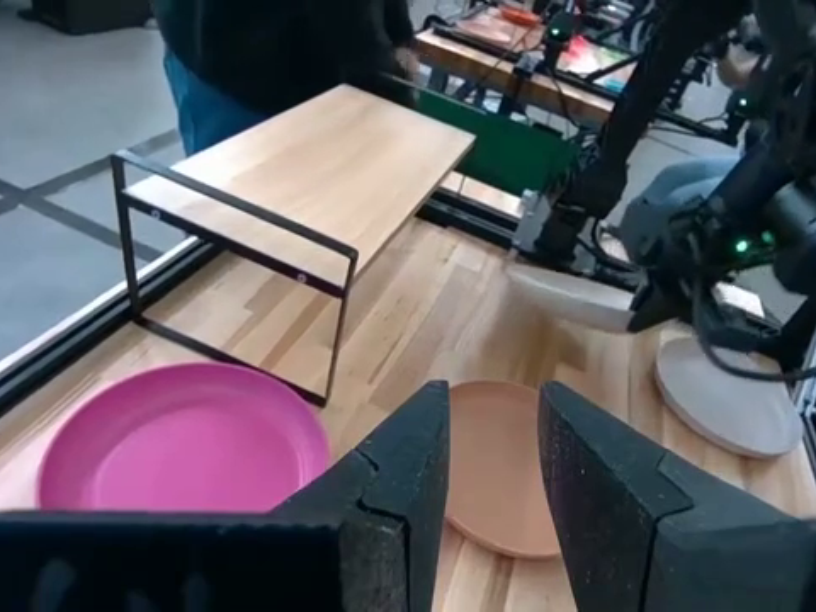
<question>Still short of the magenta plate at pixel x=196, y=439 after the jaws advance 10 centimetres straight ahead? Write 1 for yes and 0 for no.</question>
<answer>1</answer>
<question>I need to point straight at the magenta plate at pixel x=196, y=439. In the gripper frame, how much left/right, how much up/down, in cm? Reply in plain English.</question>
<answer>Aligning the claw with the magenta plate at pixel x=196, y=439 in the end effector's frame takes 21.8 centimetres to the left and 19.5 centimetres down.</answer>
